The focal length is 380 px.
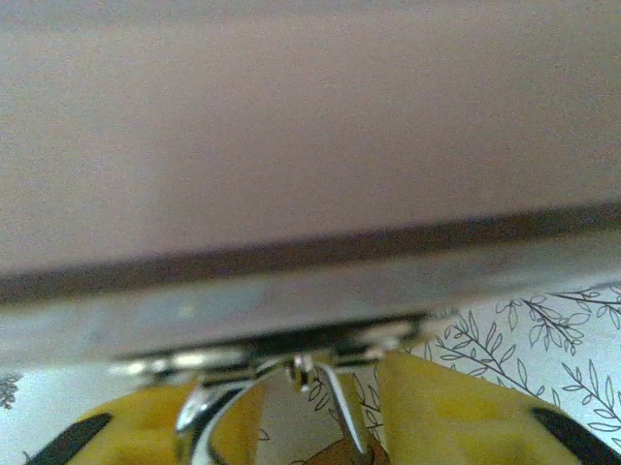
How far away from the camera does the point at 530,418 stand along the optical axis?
0.200 ft

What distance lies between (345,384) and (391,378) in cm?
2.1

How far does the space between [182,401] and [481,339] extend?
0.255 ft

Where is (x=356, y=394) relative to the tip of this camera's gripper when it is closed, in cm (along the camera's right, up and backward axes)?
(0.9, -0.7, -0.2)

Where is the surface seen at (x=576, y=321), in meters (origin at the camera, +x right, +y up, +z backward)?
(0.075, -0.025, -0.106)

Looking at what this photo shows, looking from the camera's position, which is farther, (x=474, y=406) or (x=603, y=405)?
(x=603, y=405)

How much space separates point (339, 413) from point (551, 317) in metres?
0.066

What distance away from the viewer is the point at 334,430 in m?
0.094

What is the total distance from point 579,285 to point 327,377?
0.255 feet

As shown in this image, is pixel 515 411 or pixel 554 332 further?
pixel 554 332

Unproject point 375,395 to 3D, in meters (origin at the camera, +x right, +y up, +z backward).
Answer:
(0.016, -0.042, -0.097)

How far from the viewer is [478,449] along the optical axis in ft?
0.197

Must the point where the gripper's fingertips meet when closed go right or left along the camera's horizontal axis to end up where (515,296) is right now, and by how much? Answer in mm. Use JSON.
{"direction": "right", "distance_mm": 55}

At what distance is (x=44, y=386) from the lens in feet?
0.299

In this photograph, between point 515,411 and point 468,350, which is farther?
point 468,350

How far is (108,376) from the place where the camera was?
9.3cm

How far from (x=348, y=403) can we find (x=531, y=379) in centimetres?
5.1

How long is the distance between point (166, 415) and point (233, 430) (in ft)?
0.050

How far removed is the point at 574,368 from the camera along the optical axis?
10.4cm

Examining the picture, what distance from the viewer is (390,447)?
76 millimetres

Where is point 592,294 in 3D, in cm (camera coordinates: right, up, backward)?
(8.1, -1.8, -10.8)

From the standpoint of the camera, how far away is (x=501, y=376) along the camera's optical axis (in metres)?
0.102

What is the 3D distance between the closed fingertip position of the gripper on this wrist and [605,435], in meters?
0.080

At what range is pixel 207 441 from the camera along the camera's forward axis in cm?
5.8
